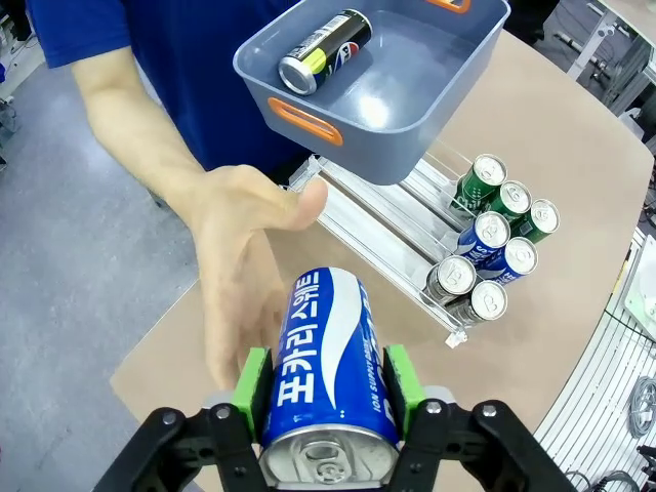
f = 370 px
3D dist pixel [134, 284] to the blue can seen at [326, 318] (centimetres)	156.2
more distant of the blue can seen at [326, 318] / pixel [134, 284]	pixel [134, 284]
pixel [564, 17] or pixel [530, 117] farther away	pixel [564, 17]
